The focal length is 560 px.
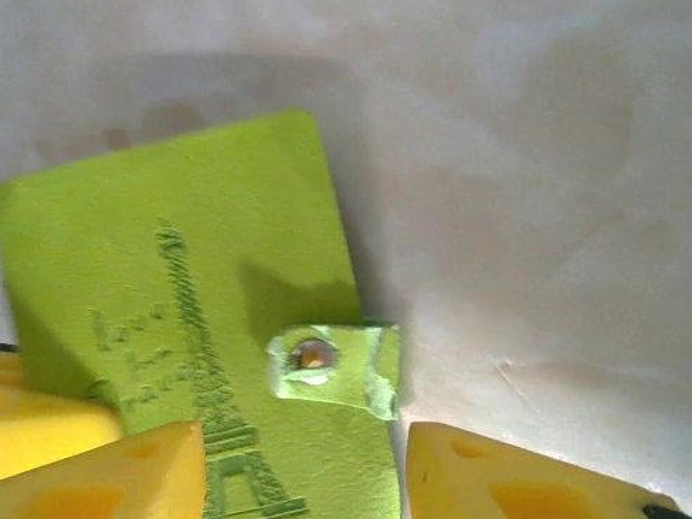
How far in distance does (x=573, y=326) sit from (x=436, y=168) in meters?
0.041

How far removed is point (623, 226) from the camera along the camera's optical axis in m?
0.102

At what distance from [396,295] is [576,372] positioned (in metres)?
0.039

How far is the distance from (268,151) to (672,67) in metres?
0.074

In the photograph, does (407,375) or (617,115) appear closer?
(617,115)

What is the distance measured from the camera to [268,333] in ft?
0.393

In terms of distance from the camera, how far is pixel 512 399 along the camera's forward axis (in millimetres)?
118

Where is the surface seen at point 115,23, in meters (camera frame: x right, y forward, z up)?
(-0.065, 0.151, 0.067)

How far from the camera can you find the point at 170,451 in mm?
77

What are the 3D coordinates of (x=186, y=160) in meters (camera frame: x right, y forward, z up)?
(-0.034, 0.116, 0.021)

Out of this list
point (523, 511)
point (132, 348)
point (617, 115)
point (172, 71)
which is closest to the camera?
point (523, 511)

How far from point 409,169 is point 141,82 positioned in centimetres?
8.3

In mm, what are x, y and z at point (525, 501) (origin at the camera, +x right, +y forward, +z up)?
(23, 74, -31)

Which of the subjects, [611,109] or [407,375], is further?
[407,375]

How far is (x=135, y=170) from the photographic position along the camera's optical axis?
116 mm

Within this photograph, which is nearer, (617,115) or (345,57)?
(617,115)

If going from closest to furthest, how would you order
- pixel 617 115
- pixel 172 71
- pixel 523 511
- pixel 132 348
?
pixel 523 511
pixel 617 115
pixel 132 348
pixel 172 71

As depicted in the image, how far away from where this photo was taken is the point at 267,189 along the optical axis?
116 mm

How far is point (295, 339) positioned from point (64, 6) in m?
0.127

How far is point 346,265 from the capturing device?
11.8cm

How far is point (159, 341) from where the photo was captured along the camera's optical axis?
12.0 centimetres

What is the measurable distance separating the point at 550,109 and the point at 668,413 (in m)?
0.059

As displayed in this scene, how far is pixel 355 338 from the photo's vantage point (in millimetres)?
116
